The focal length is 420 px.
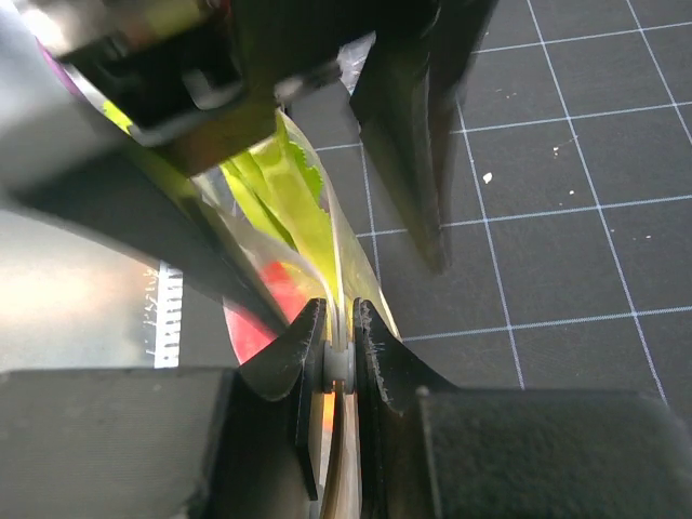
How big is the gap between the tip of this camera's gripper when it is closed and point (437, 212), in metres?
0.048

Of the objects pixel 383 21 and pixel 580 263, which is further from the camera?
pixel 580 263

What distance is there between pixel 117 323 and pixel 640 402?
0.439 meters

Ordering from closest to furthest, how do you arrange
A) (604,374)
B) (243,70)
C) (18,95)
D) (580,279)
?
1. (243,70)
2. (604,374)
3. (580,279)
4. (18,95)

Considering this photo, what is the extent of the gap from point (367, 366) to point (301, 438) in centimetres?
2.5

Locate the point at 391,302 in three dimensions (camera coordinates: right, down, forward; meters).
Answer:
(0.040, 0.039, 0.384)

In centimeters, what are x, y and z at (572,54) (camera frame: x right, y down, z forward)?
(24.7, -22.4, 46.0)

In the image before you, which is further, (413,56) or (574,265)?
(574,265)

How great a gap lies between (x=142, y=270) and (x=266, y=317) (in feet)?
1.066

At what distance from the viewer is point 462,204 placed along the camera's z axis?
41.1cm

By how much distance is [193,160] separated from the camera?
13.2 cm

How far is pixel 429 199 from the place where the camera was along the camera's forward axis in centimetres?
14.2

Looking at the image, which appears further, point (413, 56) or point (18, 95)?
point (18, 95)

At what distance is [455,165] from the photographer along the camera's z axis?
42.6 cm

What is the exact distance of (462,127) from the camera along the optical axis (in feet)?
1.446

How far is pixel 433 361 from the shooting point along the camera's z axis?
36.3 cm

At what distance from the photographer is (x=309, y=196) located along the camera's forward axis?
180mm

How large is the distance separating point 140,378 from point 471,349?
1.177ft

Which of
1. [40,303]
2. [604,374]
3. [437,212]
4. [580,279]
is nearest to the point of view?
[437,212]

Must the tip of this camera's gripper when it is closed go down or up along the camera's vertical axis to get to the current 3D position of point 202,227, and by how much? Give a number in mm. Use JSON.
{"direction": "up", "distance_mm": 26}

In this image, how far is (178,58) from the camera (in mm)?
95

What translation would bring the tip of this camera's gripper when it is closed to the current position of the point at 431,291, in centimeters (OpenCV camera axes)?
(7.9, 1.1, 23.5)

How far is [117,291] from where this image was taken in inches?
16.06

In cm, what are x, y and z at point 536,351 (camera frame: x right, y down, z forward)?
(16.1, 7.9, 35.8)

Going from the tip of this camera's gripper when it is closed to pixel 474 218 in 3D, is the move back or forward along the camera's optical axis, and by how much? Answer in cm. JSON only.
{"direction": "forward", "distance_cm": 25.5}

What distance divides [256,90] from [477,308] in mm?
311

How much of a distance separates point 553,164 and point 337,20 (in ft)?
1.251
